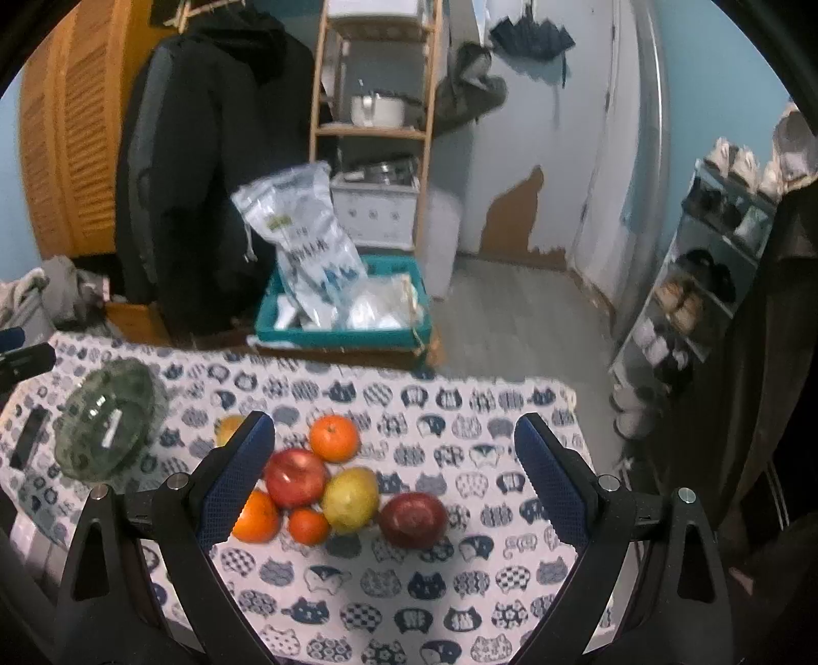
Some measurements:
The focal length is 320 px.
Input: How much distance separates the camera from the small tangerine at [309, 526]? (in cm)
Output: Depth: 27.6 cm.
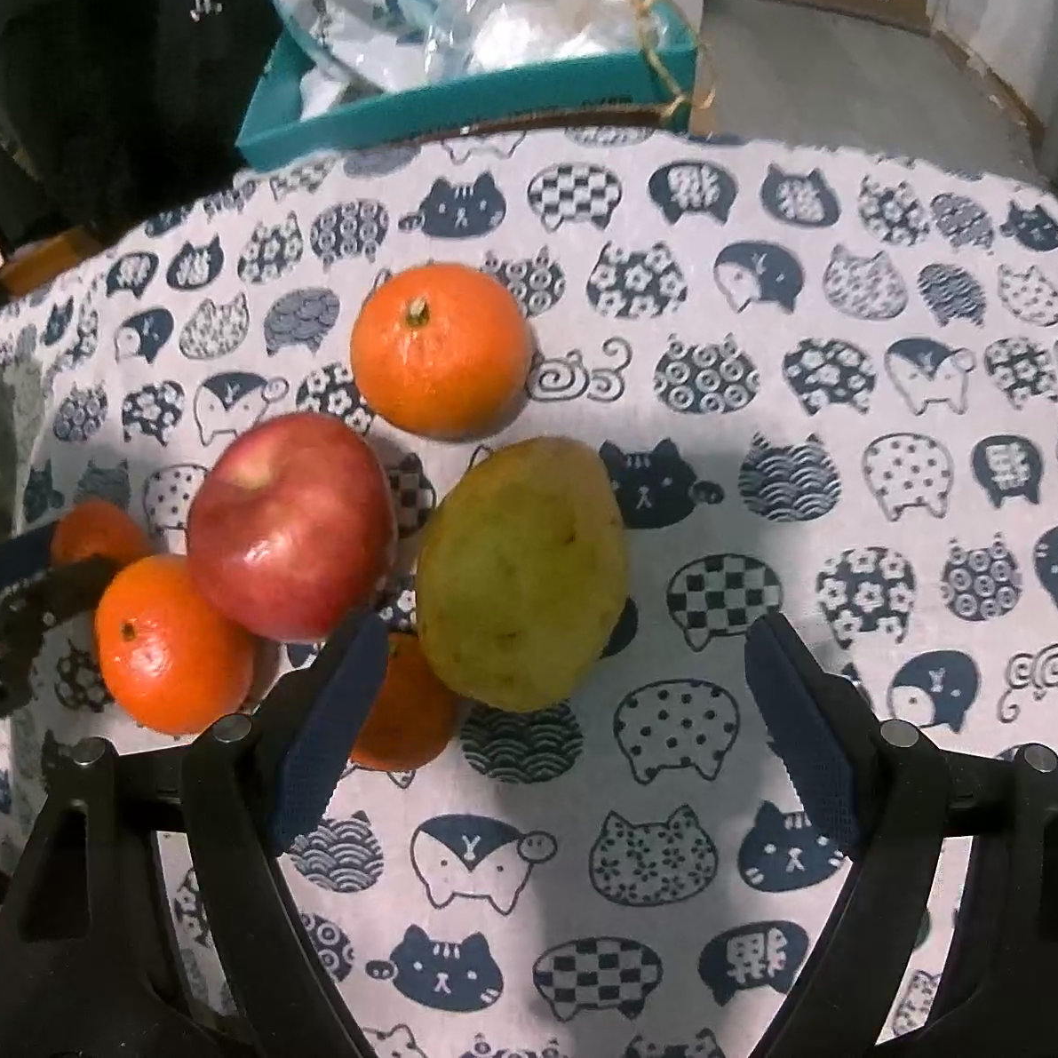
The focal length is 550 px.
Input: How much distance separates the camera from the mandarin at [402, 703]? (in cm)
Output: Depth: 14.1 cm.
